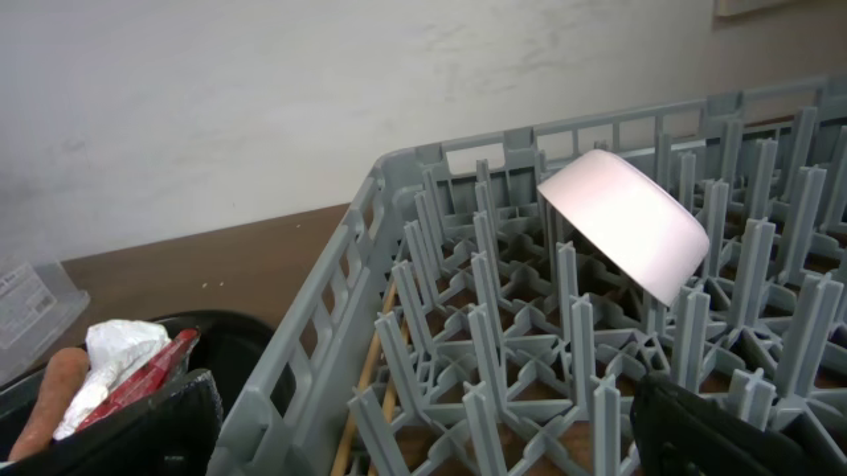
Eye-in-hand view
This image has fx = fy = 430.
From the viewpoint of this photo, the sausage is 390 millimetres away.
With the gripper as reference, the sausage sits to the left.
